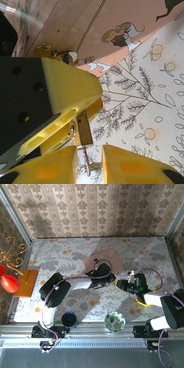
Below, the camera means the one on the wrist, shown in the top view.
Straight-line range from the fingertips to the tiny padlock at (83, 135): 1.1 cm.
